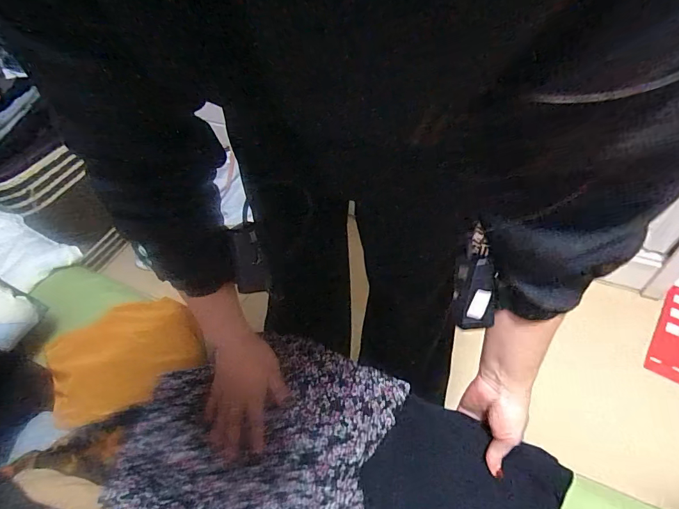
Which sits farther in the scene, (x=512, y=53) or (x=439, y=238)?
(x=439, y=238)

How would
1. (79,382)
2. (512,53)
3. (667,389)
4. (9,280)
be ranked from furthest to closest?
(667,389), (9,280), (79,382), (512,53)

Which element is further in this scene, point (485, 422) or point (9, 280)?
point (9, 280)

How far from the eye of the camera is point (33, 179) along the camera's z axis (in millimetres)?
1048

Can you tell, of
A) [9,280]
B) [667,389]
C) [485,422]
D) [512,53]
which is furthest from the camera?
[667,389]

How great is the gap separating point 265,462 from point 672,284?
120.3 centimetres

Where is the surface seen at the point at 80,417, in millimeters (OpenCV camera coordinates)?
(-347, 220, 495)

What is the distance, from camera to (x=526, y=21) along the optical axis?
339 millimetres

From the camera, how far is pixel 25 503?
1.164 feet

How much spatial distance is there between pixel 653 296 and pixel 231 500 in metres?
1.22

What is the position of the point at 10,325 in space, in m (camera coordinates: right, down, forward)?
(-0.490, 0.106, 0.551)

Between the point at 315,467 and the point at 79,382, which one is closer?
the point at 315,467

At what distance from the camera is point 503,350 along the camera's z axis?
41.0 centimetres

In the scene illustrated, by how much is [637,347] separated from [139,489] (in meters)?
1.20

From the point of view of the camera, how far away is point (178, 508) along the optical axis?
377 millimetres

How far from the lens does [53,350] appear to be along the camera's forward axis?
22.83 inches

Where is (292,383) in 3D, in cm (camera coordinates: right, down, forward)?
(-6.2, 16.6, 49.8)

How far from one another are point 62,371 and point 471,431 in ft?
1.90

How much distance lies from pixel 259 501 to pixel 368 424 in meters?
0.15

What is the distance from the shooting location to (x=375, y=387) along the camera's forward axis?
1.689ft

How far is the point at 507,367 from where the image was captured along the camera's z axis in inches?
16.34

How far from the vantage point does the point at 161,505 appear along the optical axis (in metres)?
0.37

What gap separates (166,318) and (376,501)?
1.365ft
